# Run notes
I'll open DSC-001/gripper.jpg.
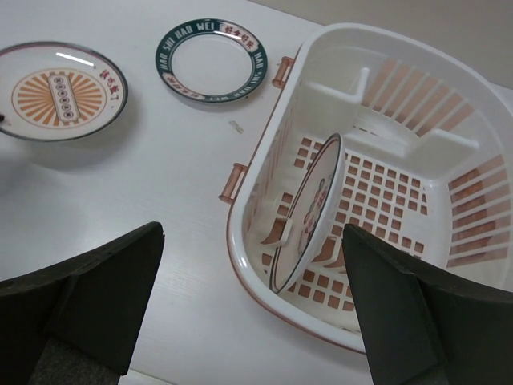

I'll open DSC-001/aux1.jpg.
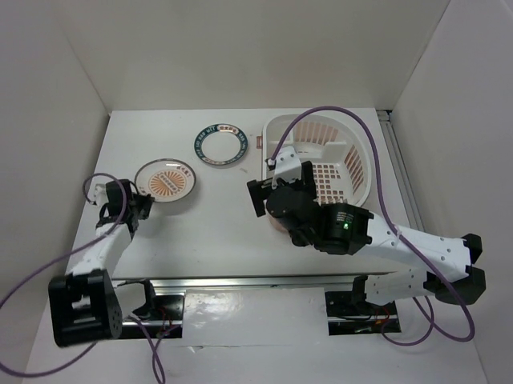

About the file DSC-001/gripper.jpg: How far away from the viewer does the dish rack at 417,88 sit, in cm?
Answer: 47.9 centimeters
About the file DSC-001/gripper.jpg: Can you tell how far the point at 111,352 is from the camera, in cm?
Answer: 10.0 centimeters
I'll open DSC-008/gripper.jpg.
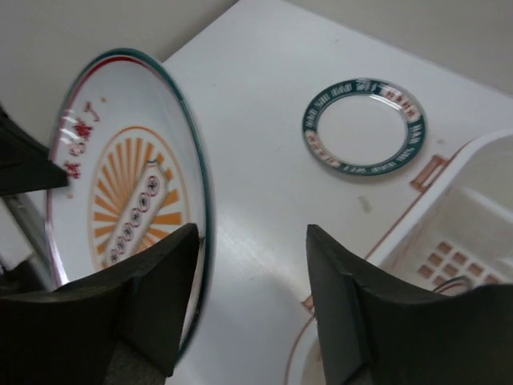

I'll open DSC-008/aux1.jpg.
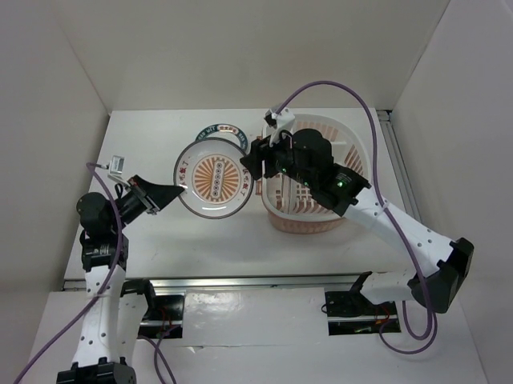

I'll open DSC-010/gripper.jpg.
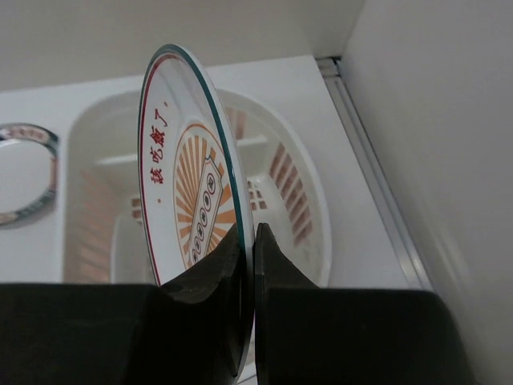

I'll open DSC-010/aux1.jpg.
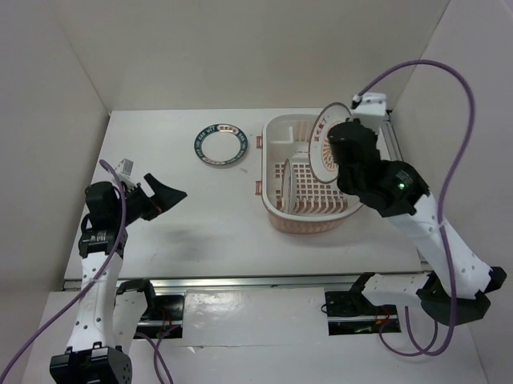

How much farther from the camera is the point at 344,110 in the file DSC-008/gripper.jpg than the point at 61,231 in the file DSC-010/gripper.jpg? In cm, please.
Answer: 19.7 centimeters
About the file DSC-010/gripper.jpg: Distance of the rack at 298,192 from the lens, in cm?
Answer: 47.2 centimeters
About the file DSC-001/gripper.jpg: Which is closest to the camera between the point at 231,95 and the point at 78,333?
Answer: the point at 78,333
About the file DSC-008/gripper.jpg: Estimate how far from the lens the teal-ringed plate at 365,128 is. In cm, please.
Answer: 53.6 centimeters
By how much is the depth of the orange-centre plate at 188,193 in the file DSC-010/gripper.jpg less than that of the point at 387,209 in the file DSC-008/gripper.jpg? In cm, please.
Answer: 25.9 centimeters
